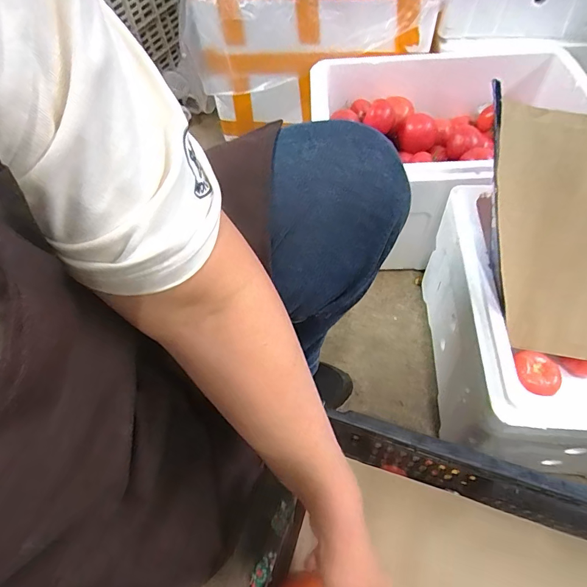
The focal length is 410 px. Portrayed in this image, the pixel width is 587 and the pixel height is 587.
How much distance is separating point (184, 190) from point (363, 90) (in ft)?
2.492

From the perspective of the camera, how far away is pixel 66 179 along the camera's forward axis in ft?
0.548

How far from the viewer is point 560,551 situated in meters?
0.464

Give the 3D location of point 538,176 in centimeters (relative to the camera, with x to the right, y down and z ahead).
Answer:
(34.7, -16.6, 58.1)

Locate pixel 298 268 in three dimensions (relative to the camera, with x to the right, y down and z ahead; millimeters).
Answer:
(4, -21, 335)

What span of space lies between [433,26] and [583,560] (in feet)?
2.931

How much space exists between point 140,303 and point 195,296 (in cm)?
3.4

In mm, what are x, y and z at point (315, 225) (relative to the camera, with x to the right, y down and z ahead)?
(17, -54, 325)

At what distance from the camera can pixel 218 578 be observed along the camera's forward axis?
0.570 m

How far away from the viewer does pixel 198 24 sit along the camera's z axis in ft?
2.849

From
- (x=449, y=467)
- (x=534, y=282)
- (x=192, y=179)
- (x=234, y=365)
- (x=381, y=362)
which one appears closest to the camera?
(x=192, y=179)

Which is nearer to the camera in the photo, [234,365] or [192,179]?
[192,179]

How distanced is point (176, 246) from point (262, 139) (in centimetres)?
17.0

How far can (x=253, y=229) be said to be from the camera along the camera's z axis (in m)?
0.331

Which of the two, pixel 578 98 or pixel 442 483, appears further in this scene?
pixel 578 98

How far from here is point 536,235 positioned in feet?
1.977

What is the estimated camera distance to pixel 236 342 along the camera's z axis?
28.6cm

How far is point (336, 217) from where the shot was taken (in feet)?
1.070

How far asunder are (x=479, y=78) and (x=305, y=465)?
2.806 feet

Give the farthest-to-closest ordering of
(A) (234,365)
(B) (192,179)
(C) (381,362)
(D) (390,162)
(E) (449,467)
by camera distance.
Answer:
(C) (381,362), (E) (449,467), (D) (390,162), (A) (234,365), (B) (192,179)

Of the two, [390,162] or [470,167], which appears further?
[470,167]

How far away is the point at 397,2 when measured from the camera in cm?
76.3

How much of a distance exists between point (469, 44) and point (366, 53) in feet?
0.743
